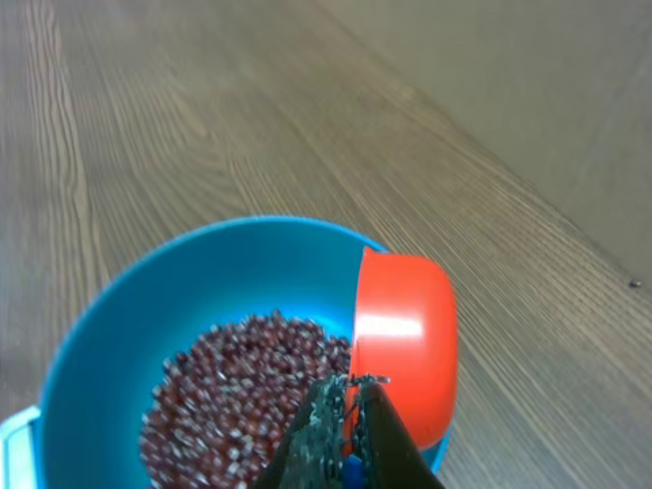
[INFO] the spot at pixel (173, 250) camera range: 0.232 m
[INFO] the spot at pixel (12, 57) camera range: 0.597 m
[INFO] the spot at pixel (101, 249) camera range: 0.368 m
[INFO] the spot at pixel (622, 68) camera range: 0.288 m
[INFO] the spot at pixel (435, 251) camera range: 0.357 m
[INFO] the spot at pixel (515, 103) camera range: 0.391 m
